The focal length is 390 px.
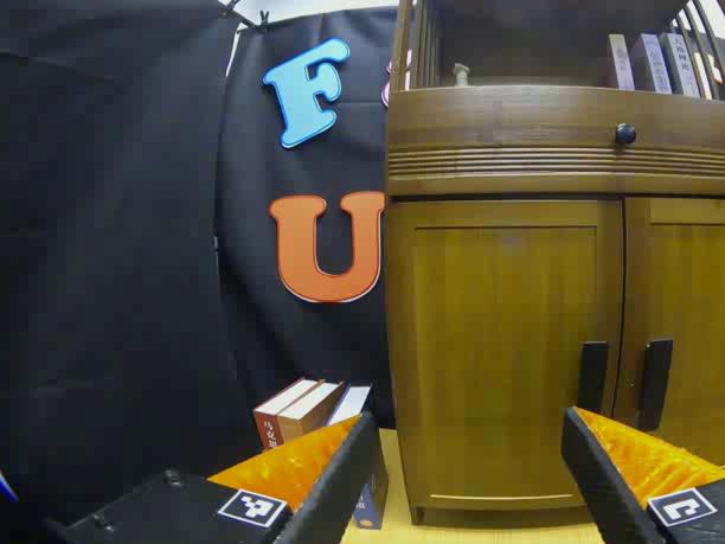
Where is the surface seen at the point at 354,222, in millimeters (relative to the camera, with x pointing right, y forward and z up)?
(-21, 915, 135)

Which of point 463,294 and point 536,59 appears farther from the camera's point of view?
point 536,59

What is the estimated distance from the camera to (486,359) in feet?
1.364

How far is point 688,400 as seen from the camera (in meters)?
0.327

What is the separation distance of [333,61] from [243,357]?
949 mm

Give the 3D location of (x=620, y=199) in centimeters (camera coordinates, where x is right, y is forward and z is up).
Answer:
(28.0, 34.0, 9.2)

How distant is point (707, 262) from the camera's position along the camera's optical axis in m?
0.305

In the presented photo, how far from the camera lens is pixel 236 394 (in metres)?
0.964

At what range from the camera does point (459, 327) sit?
0.421 m

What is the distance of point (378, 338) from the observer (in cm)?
92.4

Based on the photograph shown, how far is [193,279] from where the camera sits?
0.897 m

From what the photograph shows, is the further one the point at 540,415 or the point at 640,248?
the point at 540,415

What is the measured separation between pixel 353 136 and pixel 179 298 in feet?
2.040

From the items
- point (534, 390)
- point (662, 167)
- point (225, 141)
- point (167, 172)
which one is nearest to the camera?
point (662, 167)

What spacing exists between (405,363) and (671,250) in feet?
1.164

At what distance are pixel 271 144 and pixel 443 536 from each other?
1.064 metres

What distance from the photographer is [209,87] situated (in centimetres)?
88.5

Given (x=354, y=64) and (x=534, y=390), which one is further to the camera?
(x=354, y=64)

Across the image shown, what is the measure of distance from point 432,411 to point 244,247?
72.2 centimetres

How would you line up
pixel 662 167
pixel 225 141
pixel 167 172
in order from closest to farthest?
1. pixel 662 167
2. pixel 167 172
3. pixel 225 141

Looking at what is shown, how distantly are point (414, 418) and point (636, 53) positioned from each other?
82.8 cm

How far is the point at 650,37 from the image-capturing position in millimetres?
432

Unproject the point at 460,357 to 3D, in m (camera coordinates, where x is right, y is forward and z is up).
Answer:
(0.111, 0.426, -0.116)
